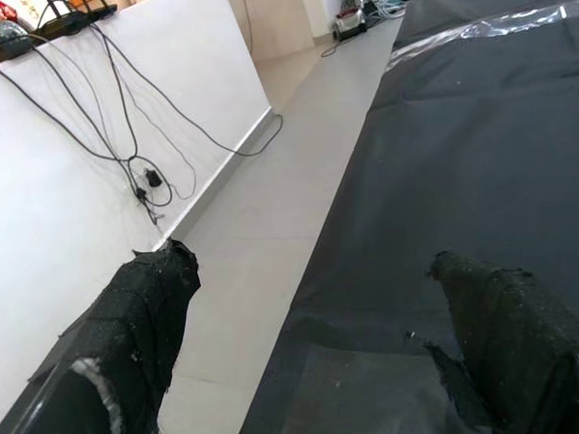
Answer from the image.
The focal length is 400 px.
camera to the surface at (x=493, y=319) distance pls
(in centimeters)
7.8 cm.
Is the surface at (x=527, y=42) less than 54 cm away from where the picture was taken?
Yep.
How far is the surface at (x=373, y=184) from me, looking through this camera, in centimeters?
25.4 cm.
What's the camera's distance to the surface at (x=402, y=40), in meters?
0.452 m.
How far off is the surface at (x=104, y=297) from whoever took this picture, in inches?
2.9 in.
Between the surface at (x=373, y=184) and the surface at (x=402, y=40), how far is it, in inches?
11.0 in.
